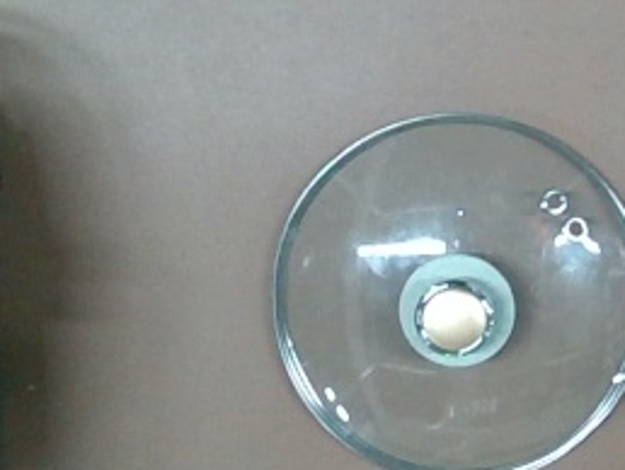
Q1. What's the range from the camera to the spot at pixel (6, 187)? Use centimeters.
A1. 64.8 cm.

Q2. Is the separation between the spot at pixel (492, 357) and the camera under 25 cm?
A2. No.

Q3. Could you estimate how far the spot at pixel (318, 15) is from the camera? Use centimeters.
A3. 59.7 cm.

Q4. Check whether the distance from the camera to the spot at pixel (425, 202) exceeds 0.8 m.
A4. No.

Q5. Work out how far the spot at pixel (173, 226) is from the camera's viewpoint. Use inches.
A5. 24.8 in.

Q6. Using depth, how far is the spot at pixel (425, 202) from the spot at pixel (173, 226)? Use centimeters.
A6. 16.4 cm.

